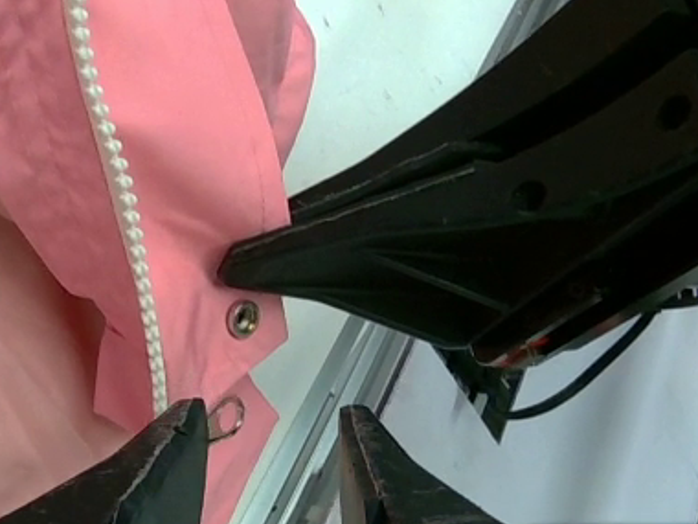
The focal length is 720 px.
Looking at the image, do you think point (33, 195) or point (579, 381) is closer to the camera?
point (33, 195)

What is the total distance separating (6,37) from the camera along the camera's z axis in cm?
14.3

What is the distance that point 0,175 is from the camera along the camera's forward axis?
153 mm

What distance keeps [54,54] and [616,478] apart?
59.4 centimetres

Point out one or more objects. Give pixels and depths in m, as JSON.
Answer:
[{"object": "round metal stud", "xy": [245, 318], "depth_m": 0.202}]

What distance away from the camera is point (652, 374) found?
0.692 metres

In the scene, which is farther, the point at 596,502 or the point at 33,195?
the point at 596,502

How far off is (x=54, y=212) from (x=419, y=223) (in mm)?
85

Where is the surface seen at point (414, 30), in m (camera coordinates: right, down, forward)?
(0.038, -0.139, 0.456)

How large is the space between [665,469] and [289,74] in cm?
59.8

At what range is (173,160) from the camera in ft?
0.531

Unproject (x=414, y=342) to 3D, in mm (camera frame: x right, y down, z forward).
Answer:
(37, 47, 413)

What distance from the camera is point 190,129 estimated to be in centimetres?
16.3

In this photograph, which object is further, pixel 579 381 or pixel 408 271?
pixel 579 381

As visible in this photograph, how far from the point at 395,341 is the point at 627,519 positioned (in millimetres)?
355

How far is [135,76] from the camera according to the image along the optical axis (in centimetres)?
15.3

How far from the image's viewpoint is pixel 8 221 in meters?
0.203

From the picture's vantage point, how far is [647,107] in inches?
6.24
